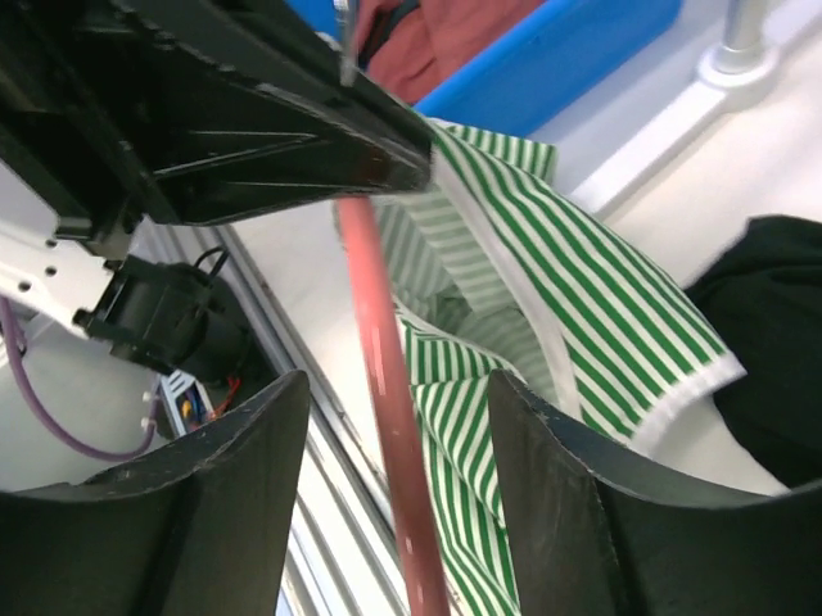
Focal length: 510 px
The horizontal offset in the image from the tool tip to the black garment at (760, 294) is 21.1 centimeters right.
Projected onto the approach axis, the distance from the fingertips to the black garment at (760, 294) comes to 11.6 centimeters.
